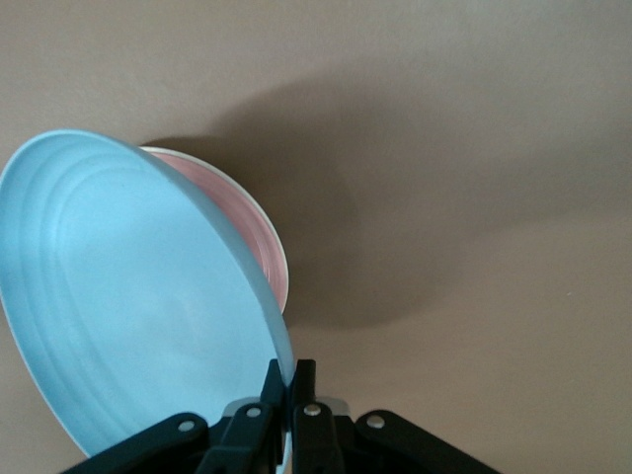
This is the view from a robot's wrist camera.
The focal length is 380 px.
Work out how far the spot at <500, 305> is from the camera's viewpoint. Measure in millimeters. Around 308 millimeters.
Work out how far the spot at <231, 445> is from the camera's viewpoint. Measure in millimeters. The spot at <231, 445> sits about 95 millimeters away.
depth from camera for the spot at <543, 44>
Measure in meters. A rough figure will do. The camera is 0.23 meters from the spot at <543, 44>.
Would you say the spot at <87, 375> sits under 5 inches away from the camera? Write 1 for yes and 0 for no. 0
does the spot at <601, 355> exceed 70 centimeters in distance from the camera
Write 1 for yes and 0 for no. 0
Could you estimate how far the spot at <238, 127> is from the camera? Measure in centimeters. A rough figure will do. That's 28 centimeters.
